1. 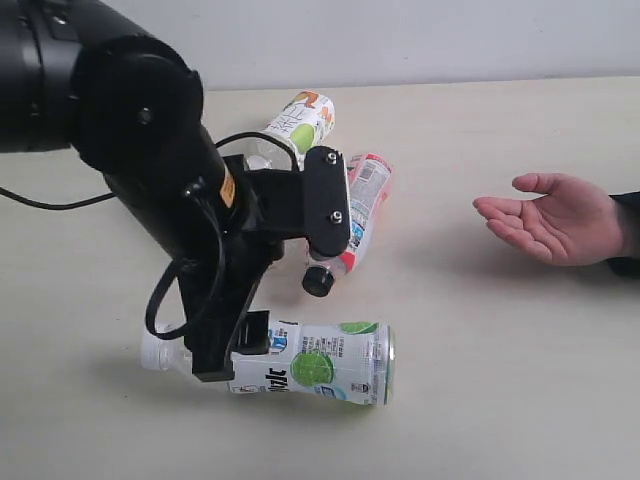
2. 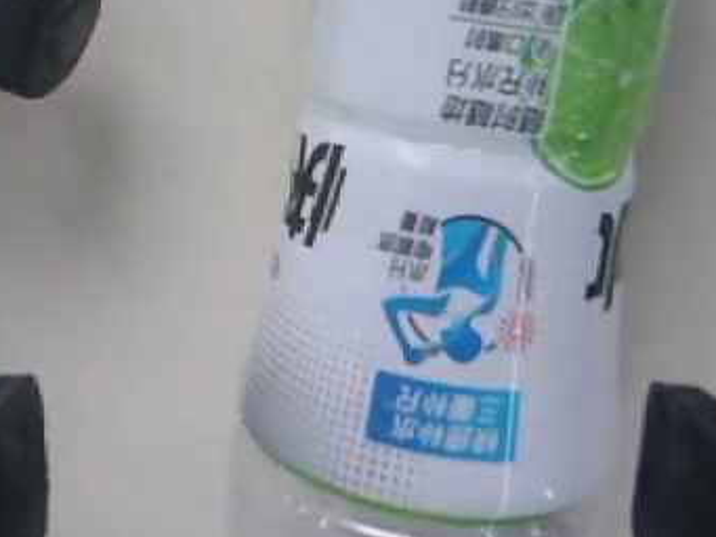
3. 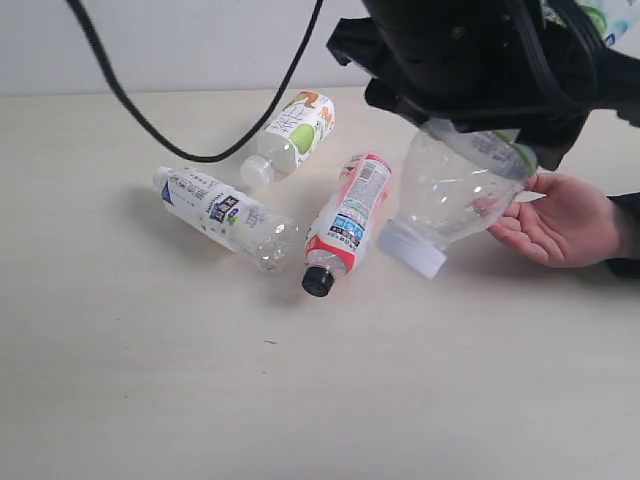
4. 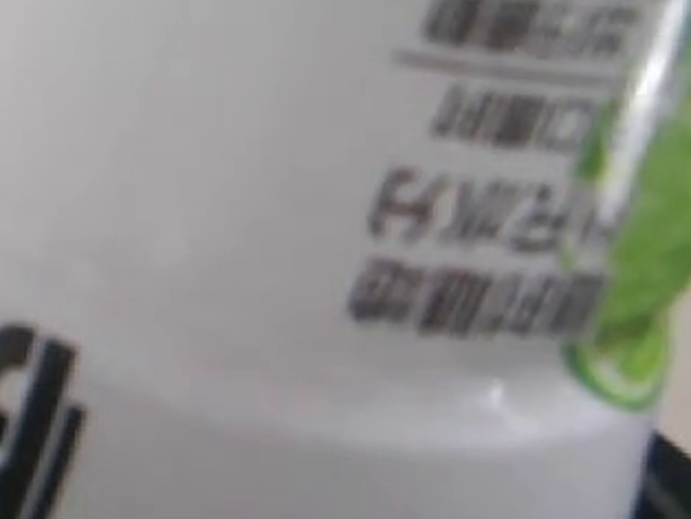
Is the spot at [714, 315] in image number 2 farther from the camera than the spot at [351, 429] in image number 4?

Yes.

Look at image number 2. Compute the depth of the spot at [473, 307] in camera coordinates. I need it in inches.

6.4

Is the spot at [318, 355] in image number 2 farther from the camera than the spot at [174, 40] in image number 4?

Yes.

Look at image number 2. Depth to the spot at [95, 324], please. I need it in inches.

9.6

